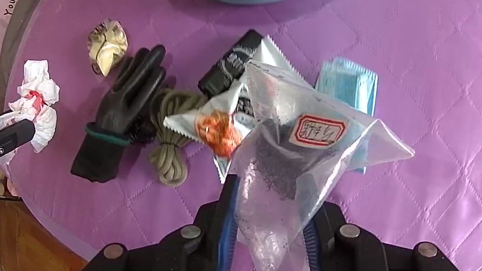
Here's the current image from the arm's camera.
Suppose a cable pulls the blue face mask located at (344,79) and the red-edged label located at (313,131) toward the lens at the same speed. Does the red-edged label located at (313,131) arrive first?
A. no
B. yes
B

Suppose a robot drags the purple quilted bed cover located at (414,7) a little to the right. Relative to the image, is that toward the centre or away from the centre?
A. away from the centre
B. toward the centre
A

Is it correct to say that the red-edged label located at (313,131) sits farther from the camera than the blue face mask located at (344,79)?
A. no
B. yes
A

To tow the blue face mask located at (344,79) further from the centre of the photo, which side of it should the rope be tied to, right or left?
A. left
B. right
B

